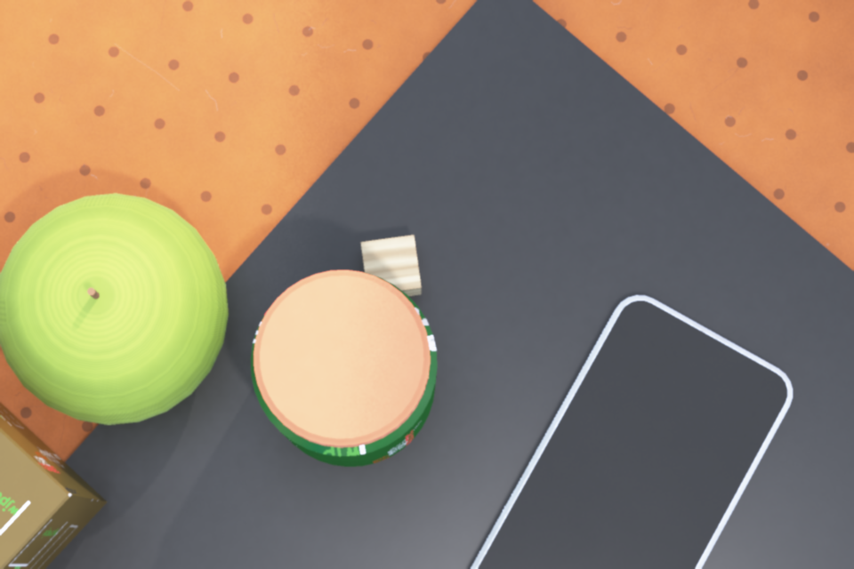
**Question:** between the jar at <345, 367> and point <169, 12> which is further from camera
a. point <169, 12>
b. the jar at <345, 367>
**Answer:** a.

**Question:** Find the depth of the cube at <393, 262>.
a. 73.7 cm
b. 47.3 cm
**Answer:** a.

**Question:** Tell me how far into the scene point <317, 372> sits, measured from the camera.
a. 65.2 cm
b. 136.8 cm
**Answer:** a.

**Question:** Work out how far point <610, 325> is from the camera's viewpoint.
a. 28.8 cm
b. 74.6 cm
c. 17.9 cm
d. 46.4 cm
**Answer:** b.

